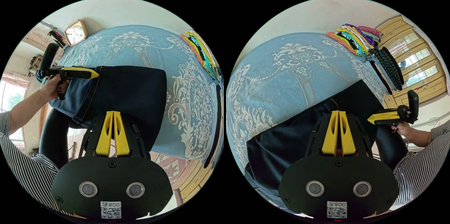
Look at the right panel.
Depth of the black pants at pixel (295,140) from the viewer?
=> 13.0 cm
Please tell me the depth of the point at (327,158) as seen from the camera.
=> 5.0 cm
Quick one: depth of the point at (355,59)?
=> 40.9 cm
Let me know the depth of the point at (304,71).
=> 19.3 cm
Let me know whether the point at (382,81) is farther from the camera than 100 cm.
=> No
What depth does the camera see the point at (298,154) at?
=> 12.2 cm
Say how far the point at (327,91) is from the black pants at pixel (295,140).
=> 17.5 cm
